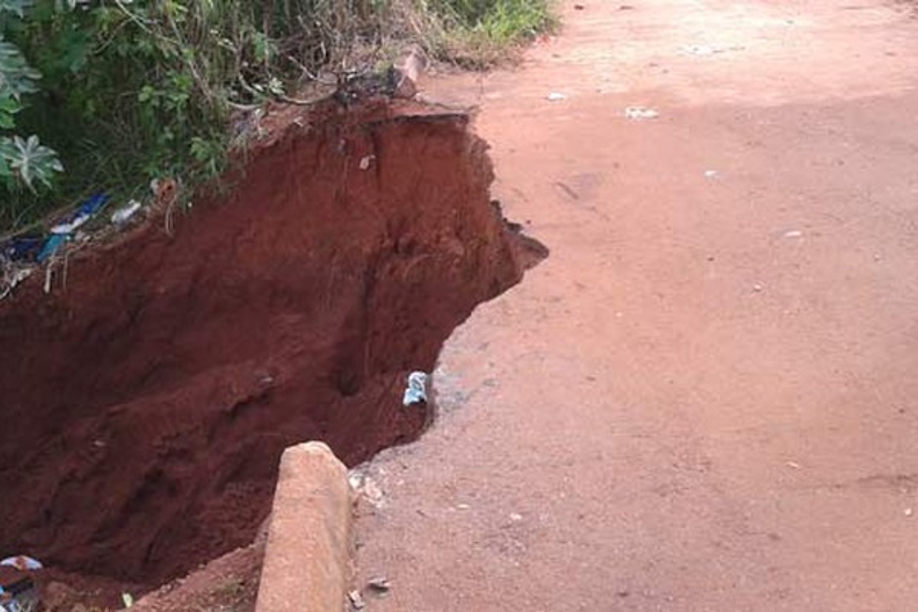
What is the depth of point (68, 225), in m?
5.445
